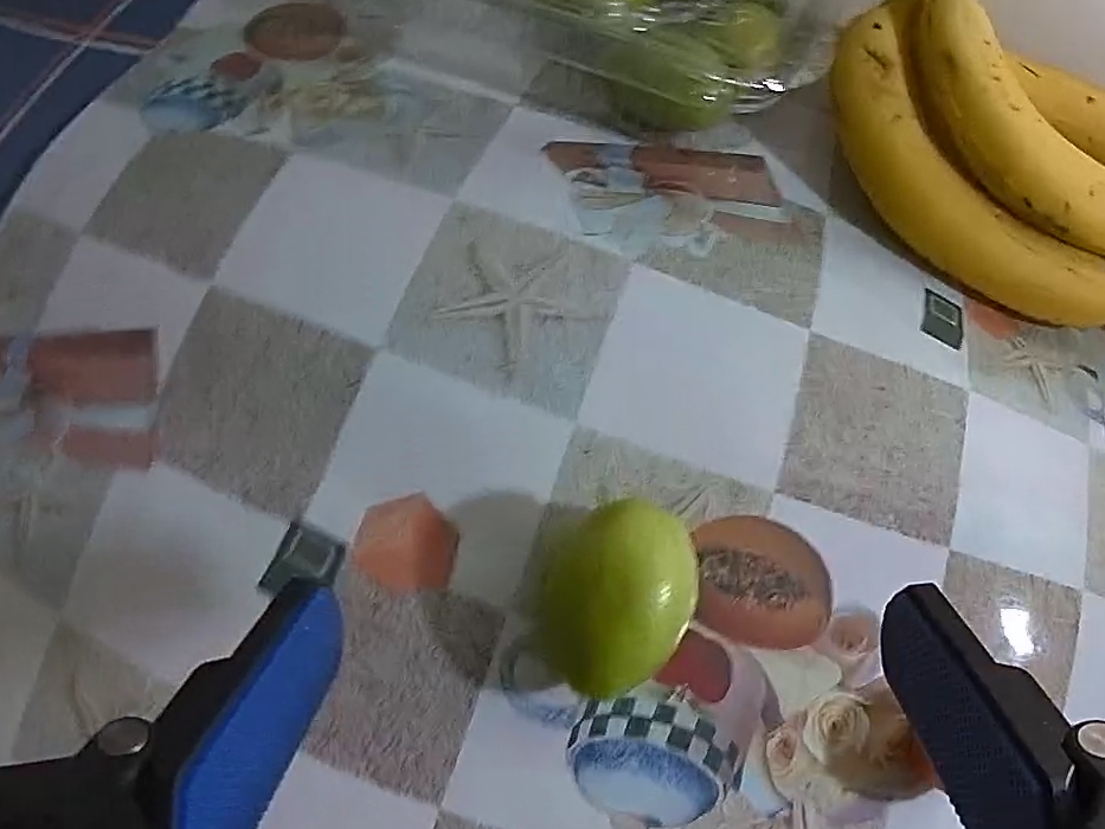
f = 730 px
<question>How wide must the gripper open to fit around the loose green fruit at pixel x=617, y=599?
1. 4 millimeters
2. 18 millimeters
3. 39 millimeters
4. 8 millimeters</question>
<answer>3</answer>
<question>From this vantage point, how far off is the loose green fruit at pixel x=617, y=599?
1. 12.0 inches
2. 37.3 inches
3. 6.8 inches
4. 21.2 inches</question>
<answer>3</answer>
